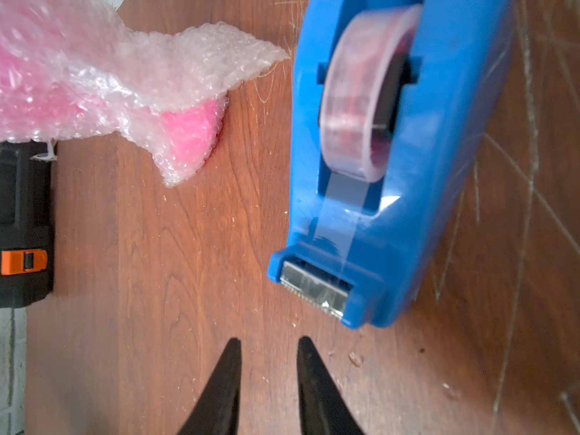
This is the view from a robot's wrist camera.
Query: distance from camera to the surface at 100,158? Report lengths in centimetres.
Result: 30.0
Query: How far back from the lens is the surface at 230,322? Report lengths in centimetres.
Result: 16.0
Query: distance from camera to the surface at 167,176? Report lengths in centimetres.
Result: 18.6
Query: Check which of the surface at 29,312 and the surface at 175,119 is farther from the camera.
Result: surface at 29,312
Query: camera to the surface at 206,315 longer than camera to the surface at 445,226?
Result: yes
